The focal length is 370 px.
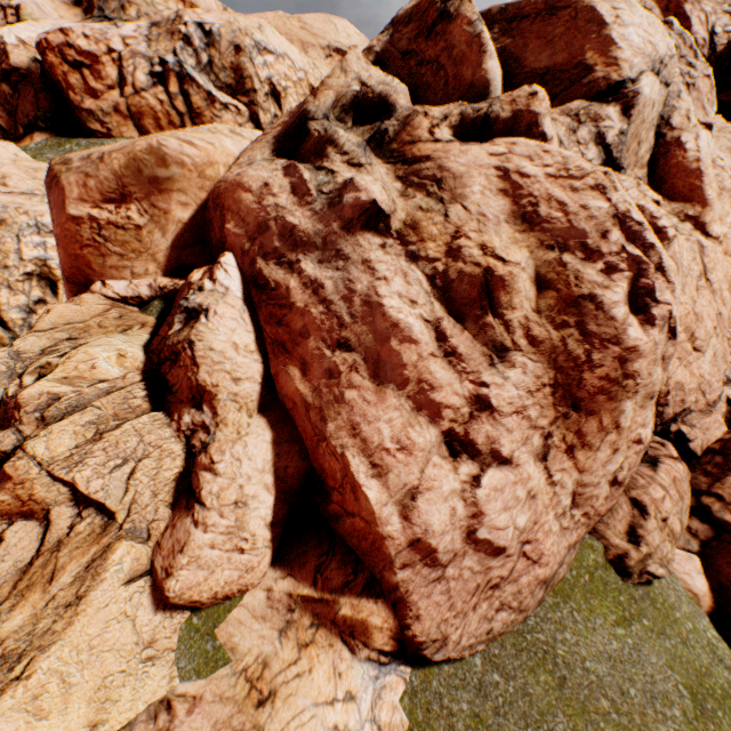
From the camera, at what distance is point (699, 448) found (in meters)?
7.72

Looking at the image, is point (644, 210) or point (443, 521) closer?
point (443, 521)

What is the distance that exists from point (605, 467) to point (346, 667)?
460 cm

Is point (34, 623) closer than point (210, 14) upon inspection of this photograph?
Yes

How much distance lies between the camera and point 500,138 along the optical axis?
6375mm

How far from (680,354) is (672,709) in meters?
5.96

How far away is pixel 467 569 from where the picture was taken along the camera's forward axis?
499 centimetres

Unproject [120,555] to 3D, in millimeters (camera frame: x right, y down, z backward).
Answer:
(-3401, 2640, -5074)

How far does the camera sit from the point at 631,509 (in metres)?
6.32

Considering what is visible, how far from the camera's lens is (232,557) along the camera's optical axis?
5.21 meters

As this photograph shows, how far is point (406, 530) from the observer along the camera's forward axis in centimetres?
477

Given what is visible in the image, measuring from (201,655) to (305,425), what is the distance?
11.2 feet

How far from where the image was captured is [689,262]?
26.8ft

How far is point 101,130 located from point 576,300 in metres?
63.3

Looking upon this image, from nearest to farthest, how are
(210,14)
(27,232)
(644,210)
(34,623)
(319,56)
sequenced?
(34,623), (644,210), (27,232), (210,14), (319,56)

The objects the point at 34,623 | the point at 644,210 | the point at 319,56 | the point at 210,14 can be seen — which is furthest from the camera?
the point at 319,56

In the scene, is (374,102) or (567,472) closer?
(567,472)

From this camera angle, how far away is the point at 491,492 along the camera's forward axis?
4758 mm

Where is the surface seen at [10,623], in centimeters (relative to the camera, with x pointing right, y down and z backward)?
(-458, 333, -472)

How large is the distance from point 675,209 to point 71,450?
1323cm

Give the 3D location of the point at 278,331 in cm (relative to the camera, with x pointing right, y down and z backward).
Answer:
(-145, -56, -606)

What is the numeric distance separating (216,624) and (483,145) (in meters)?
8.57

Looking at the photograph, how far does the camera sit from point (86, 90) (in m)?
46.6
